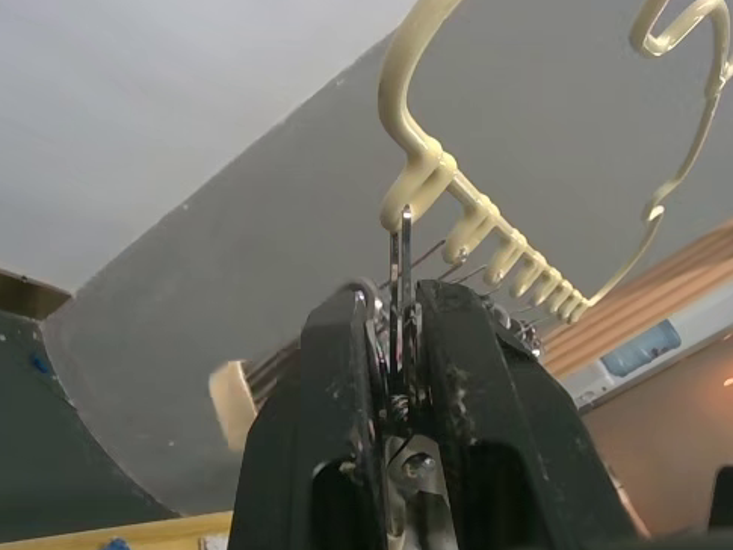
| the point at (368, 345) observed depth | 8.7 cm |
| distance from camera to the point at (289, 121) | 98.2 cm |
| true distance the point at (289, 121) to the point at (102, 278) | 46.6 cm |
| depth order the point at (363, 393) vs the point at (102, 278) - farther | The point at (102, 278) |
